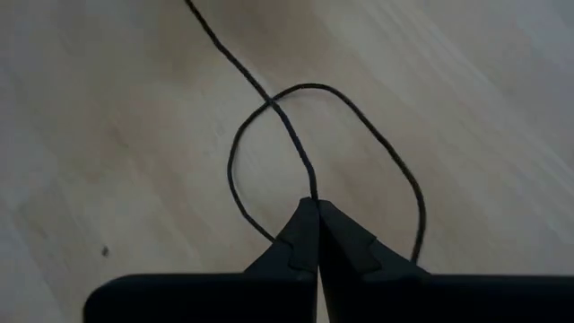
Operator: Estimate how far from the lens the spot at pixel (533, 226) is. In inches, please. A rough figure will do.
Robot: 5 in.
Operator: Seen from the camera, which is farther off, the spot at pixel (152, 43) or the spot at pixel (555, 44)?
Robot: The spot at pixel (152, 43).
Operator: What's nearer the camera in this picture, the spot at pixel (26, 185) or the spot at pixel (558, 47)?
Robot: The spot at pixel (558, 47).
